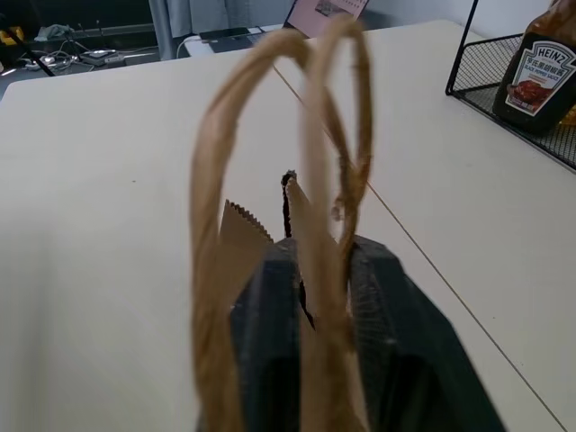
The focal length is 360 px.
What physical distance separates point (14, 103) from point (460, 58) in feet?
1.940

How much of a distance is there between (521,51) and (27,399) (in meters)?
0.518

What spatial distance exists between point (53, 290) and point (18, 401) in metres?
0.078

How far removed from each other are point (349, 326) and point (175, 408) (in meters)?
0.159

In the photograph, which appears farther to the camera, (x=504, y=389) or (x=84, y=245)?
(x=84, y=245)

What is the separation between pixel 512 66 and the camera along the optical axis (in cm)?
38.4

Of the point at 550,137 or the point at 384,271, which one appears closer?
the point at 384,271

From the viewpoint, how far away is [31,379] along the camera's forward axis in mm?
215

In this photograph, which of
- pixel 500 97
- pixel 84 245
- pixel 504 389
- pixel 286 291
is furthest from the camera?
pixel 500 97

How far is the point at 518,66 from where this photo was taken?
1.240 feet

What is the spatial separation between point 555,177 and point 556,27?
0.475ft

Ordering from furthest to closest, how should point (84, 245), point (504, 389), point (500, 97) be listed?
point (500, 97), point (84, 245), point (504, 389)

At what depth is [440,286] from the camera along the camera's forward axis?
0.254 m

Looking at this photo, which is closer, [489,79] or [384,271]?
[384,271]

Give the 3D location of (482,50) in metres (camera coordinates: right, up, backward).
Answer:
(0.281, 0.233, -0.495)

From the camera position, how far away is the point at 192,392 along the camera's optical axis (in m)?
0.205

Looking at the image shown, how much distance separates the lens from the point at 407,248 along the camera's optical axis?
11.02 inches

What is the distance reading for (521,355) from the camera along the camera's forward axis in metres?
0.218

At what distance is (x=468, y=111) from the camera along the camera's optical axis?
44.3 centimetres

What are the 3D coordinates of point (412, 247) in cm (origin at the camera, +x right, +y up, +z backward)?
(10.2, -2.5, -28.1)

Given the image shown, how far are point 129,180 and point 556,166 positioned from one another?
0.432 m

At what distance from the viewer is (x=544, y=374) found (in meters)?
0.210

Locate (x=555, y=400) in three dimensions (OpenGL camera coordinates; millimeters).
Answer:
(155, -105, -200)
